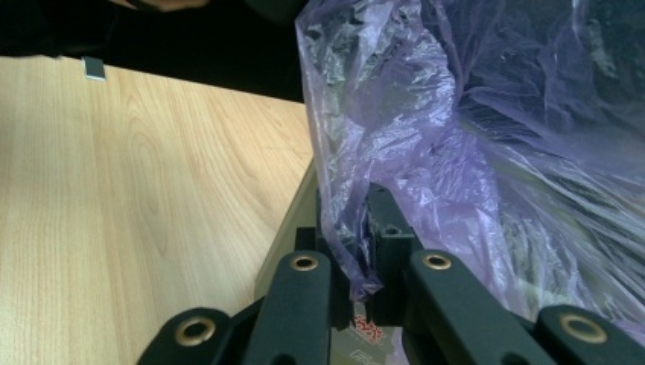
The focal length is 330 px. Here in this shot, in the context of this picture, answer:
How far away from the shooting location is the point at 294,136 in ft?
1.81

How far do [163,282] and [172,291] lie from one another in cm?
1.1

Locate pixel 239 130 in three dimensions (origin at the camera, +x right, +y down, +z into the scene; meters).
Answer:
(-0.122, -0.078, 0.490)

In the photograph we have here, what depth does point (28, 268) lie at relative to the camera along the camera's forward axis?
235 mm

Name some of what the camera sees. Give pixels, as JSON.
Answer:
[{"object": "film", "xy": [425, 151]}]

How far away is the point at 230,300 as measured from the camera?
287mm

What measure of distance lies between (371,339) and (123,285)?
192mm

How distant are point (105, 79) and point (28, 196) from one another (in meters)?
0.22

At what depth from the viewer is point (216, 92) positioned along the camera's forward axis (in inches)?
21.30

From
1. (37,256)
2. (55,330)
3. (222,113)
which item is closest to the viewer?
(55,330)

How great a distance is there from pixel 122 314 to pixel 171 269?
5.0 cm

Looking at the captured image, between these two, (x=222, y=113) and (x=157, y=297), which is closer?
(x=157, y=297)

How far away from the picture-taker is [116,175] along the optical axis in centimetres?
32.7

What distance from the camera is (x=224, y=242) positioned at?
0.33 m

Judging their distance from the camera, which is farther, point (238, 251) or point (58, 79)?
point (58, 79)

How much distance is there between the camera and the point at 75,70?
1.358 ft

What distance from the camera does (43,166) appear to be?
29.8cm

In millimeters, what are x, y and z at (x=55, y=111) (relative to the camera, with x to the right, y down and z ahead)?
(-284, -76, 351)
